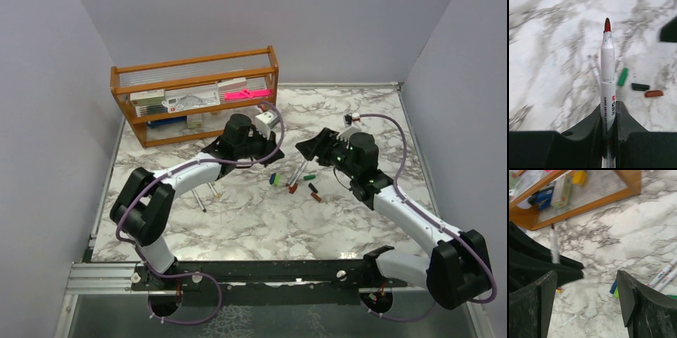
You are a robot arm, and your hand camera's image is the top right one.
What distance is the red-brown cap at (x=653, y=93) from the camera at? 30.8 cm.
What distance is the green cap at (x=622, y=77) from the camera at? 30.4 cm.
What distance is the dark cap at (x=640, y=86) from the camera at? 30.5 cm.
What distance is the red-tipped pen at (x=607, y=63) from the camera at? 9.0 cm.
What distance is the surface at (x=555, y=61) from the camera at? 29.5 cm.
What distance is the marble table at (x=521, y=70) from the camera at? 27.9 cm.
